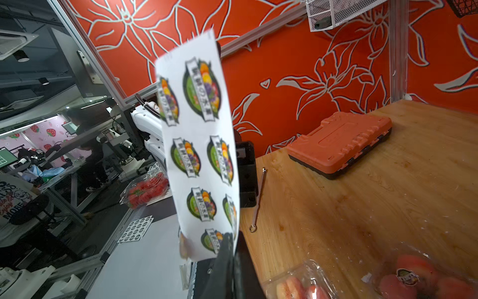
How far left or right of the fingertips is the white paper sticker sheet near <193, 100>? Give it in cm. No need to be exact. 2 centimetres left
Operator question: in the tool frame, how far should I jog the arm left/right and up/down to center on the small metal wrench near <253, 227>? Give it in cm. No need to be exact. 5 centimetres right, 31 centimetres down
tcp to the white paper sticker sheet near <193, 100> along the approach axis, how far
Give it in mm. roughly 25 millimetres
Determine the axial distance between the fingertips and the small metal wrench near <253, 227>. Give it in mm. roughly 256 millimetres
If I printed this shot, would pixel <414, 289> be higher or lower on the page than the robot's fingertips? lower
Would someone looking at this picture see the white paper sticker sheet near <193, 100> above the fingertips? yes
